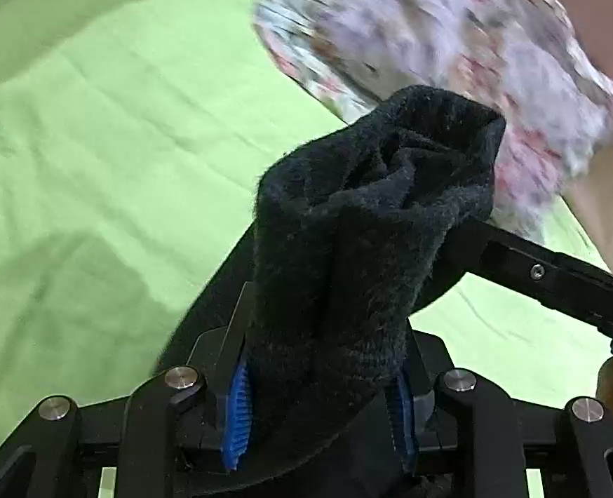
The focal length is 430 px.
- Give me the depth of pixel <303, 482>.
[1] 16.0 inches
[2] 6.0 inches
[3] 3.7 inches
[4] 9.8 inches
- 4
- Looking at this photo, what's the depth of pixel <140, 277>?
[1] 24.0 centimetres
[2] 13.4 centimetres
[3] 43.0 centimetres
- 1
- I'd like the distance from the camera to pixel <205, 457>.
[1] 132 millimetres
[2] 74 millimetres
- 2
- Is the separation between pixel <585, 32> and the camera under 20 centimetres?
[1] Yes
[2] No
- 2
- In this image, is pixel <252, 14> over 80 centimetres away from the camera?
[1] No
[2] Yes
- 1
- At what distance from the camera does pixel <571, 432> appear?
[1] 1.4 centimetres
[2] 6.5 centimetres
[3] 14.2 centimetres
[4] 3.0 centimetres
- 2
